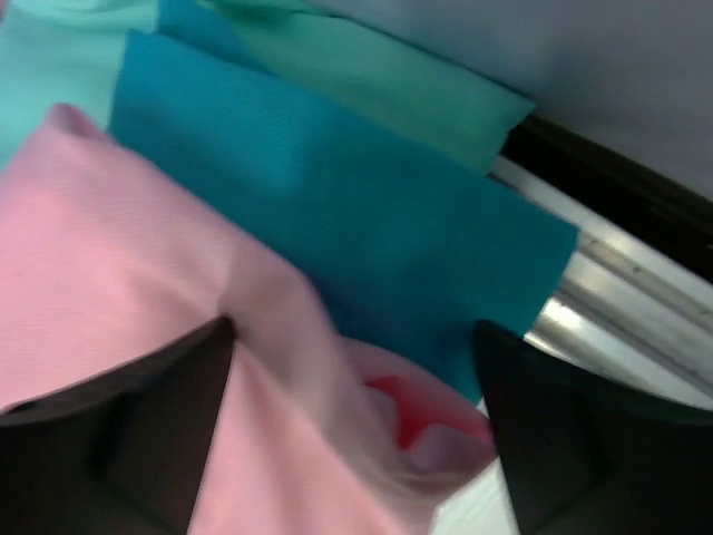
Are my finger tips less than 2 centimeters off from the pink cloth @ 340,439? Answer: No.
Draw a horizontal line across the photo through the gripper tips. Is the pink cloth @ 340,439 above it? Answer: No.
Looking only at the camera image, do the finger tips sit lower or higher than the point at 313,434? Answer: Higher.
